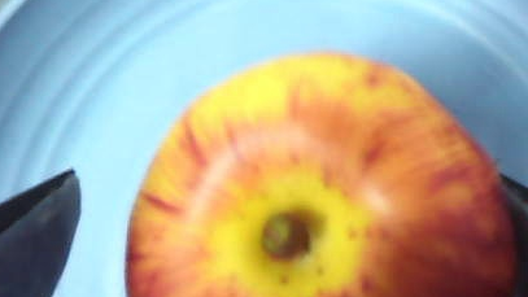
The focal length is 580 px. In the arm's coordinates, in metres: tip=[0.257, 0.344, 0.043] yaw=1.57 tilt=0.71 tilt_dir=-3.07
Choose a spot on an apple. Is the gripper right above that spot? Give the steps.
Apple: at (317, 218)
Going straight down, the gripper lands at: (288, 186)
Error right in the image: about 0.007 m
Error up in the image: about -0.010 m
Image right, in the arm's axes = (cos(yaw), sin(yaw)) = (cos(1.57), sin(1.57)) = (0.001, 1.000)
Image up, in the arm's axes = (-sin(yaw), cos(yaw)) = (-1.000, 0.001)
Move = error right * image right + error up * image up = 0.007 * (0.001, 1.000) + (-0.010) * (-1.000, 0.001) = (0.010, 0.007) m
New position = tip + move = (0.257, 0.344) + (0.010, 0.007) = (0.267, 0.351) m
Distance to move = sqrt(0.010^2 + 0.007^2) = 0.012 m
Lined up (within 0.02 m)? 0.012 < 0.02, so yes
